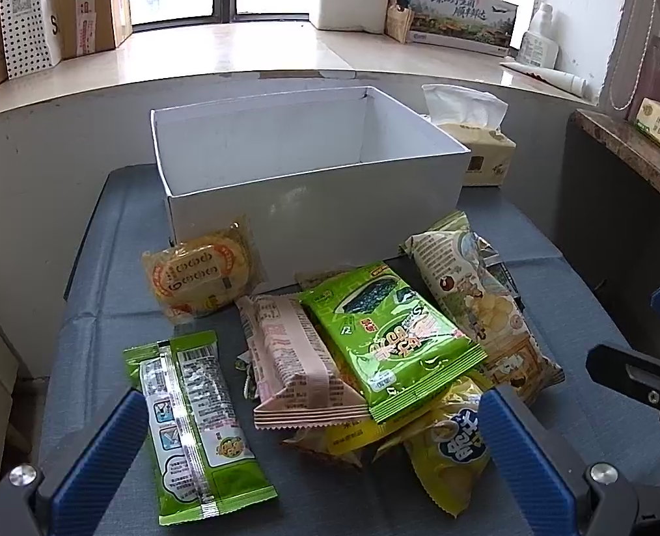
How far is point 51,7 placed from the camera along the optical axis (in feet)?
1.734

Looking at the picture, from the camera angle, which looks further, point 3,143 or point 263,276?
point 3,143

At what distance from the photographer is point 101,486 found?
7.3 centimetres

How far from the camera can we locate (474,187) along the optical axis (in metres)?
0.559

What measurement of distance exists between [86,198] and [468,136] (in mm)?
584

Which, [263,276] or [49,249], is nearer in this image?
[263,276]

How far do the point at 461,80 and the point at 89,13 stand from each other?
73.1cm

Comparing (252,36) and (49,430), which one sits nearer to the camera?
(49,430)

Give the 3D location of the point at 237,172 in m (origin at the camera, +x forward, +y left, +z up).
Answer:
(0.494, 0.118, 0.123)

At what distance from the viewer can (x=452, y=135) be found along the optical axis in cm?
50.4

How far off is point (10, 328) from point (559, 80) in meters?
1.305

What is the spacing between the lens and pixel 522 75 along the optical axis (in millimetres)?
717

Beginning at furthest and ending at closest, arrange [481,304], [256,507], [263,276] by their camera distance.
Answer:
[263,276]
[481,304]
[256,507]

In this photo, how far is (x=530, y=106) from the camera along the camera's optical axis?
0.633 metres

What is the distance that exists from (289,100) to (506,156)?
31.8 cm

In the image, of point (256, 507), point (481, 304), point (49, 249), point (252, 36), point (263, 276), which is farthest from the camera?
point (252, 36)

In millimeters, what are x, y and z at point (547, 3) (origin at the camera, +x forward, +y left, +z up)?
(667, -503, 606)

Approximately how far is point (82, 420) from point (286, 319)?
0.181 m

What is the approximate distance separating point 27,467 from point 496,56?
110.2cm

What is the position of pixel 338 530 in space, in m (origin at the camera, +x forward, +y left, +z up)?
(0.219, -0.007, -0.170)

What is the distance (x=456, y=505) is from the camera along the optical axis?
0.226 metres

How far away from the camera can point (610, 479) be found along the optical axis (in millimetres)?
62

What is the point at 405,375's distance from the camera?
22.9 centimetres
